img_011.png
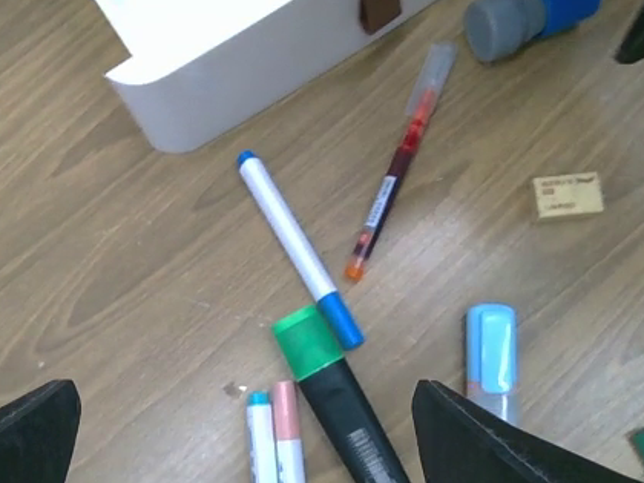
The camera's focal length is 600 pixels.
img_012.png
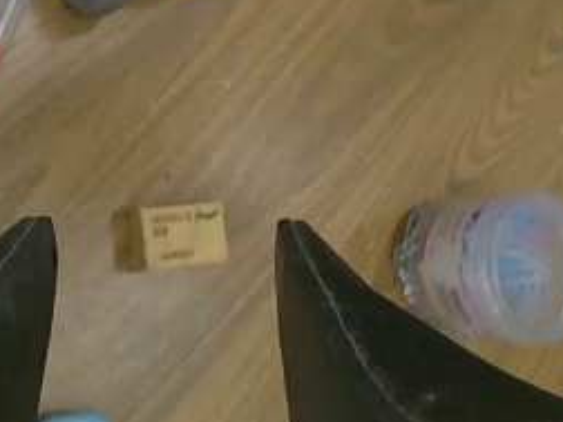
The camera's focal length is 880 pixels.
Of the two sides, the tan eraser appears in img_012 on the left.
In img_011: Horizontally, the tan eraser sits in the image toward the right.
